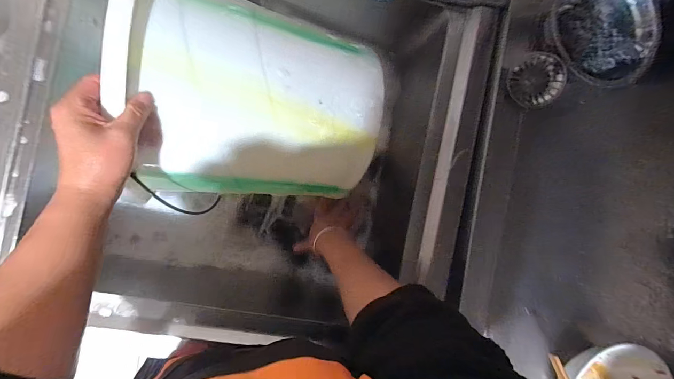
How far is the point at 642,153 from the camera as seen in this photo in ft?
2.169

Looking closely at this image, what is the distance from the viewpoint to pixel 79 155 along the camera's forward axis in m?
0.281

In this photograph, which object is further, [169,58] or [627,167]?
[627,167]

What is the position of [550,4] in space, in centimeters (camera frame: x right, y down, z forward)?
(32.5, -28.3, 46.7)

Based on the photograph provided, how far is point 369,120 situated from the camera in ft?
1.418

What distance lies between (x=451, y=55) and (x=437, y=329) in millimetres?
396

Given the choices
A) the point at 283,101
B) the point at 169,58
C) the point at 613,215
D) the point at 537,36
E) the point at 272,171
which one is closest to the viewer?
the point at 169,58

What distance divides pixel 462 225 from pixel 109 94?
47.3 cm

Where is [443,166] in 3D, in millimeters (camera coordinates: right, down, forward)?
(162, -35, 468)

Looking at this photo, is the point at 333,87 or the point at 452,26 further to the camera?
the point at 452,26

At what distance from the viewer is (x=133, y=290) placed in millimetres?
552

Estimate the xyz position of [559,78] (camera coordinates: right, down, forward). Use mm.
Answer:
(324, -162, 446)

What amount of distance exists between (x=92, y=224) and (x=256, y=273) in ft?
1.277

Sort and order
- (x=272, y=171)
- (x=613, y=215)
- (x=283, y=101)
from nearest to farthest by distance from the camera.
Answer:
(x=283, y=101) → (x=272, y=171) → (x=613, y=215)

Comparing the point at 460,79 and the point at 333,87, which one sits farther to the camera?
the point at 460,79

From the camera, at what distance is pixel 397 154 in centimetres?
63.2

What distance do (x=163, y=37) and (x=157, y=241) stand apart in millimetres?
398

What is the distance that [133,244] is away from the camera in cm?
57.2

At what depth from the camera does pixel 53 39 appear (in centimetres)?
38.1

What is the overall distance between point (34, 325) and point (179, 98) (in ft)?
0.780

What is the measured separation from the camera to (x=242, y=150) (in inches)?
15.44

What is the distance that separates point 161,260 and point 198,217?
0.103 meters

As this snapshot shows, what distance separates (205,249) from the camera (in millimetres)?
595
